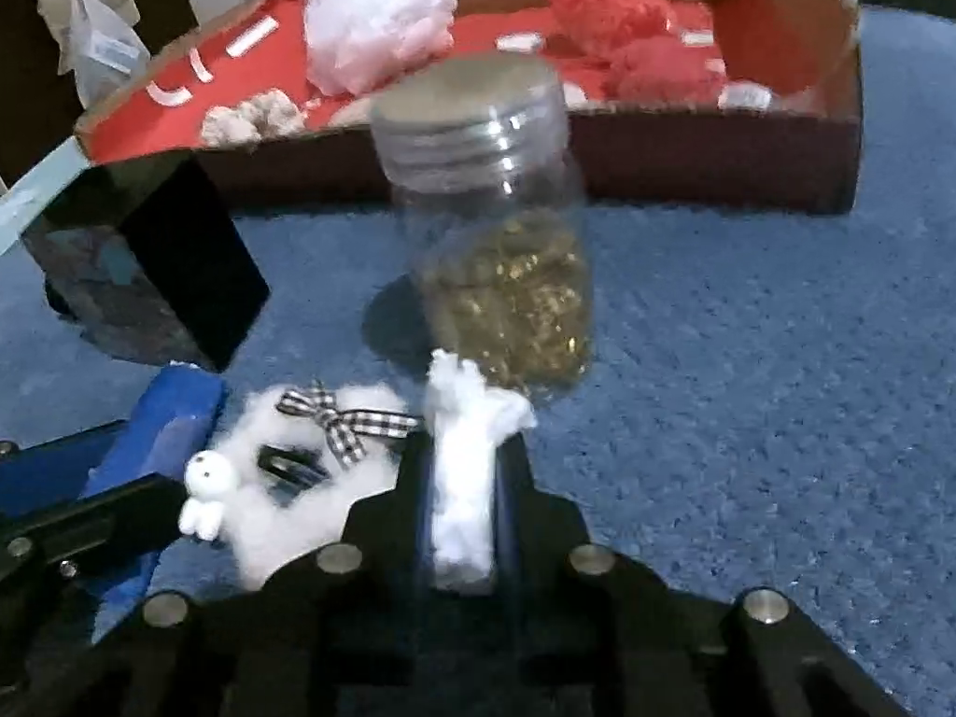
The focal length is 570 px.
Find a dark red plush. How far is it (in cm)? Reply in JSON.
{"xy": [601, 5], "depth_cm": 25.8}
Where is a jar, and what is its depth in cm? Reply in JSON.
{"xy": [471, 135], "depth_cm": 9.9}
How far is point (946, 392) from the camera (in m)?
0.11
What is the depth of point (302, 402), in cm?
14.0
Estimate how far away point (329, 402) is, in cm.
14.0
